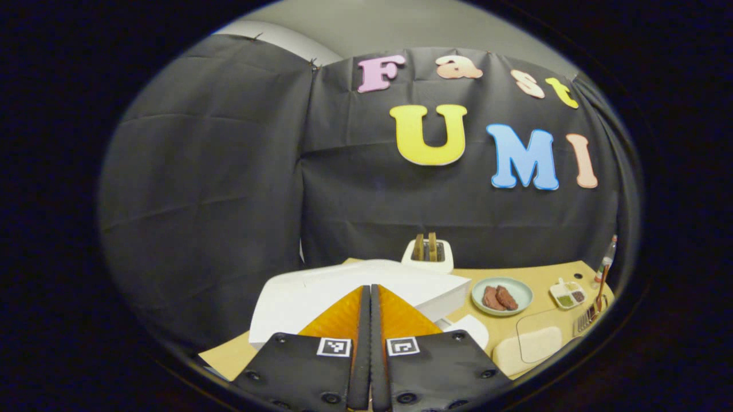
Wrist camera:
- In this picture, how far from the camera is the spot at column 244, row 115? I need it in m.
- 0.635m
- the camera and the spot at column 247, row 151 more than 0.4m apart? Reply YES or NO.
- YES
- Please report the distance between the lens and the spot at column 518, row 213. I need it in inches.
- 22.4in
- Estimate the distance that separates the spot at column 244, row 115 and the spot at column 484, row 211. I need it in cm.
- 121.1cm
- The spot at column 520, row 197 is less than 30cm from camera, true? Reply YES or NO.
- NO
